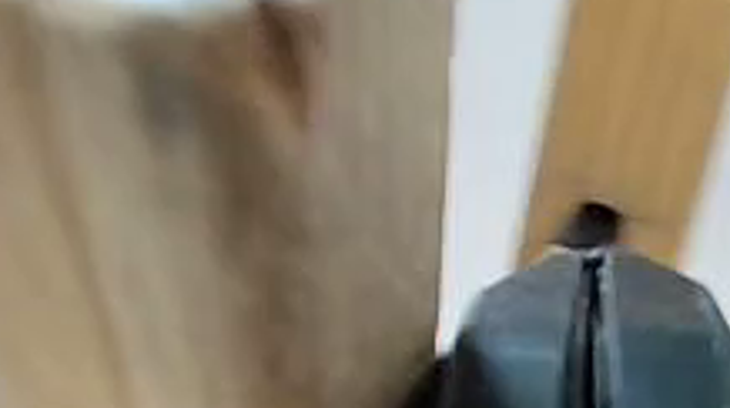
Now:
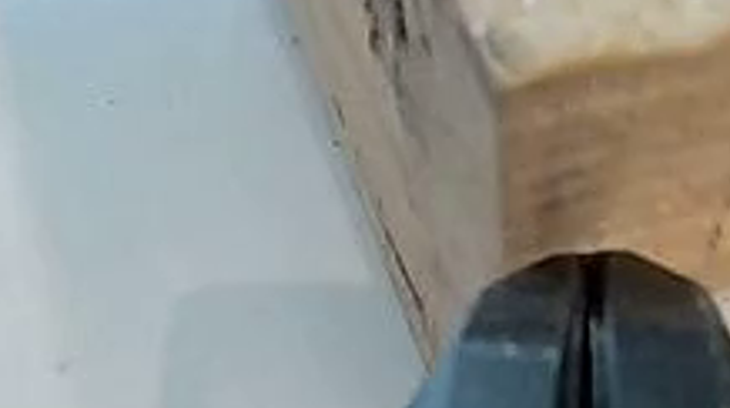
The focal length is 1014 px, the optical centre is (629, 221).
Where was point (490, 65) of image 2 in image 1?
moved
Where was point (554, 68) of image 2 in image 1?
moved
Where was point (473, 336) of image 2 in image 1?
on the gripper
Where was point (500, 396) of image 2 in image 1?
on the gripper
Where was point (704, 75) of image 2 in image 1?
moved
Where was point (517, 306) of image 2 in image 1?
on the gripper
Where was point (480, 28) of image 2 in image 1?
moved
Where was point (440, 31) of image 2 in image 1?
moved
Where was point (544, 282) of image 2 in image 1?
on the gripper
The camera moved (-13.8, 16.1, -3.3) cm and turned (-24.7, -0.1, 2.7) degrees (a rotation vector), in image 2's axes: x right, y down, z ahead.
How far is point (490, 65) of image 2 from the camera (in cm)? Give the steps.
In image 1: it moved, so can't triangulate
Depth ≈ 7.6 cm
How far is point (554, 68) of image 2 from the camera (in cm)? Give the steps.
In image 1: it moved, so can't triangulate
Depth ≈ 7.6 cm
